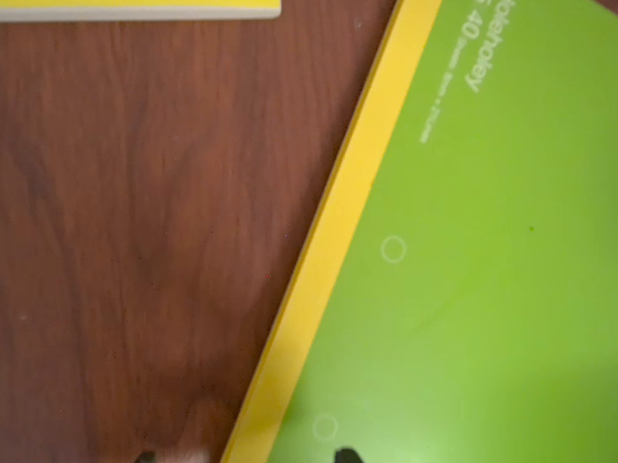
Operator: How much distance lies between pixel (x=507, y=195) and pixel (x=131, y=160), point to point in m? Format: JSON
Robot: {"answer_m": 0.106}
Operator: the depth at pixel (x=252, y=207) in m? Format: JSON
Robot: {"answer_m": 0.116}
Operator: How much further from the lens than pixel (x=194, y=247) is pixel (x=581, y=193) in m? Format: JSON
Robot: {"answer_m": 0.027}
